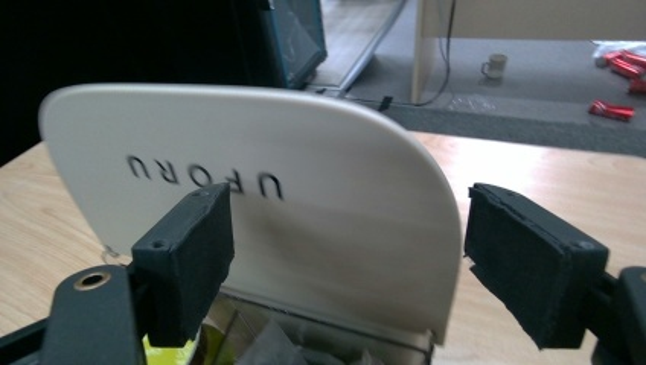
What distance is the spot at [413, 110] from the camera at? It's about 156.4 centimeters away.
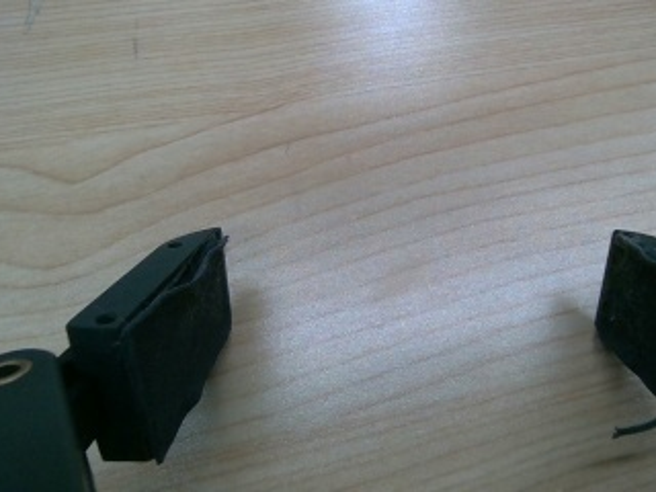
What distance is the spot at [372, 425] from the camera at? It's about 9.3 centimeters away.
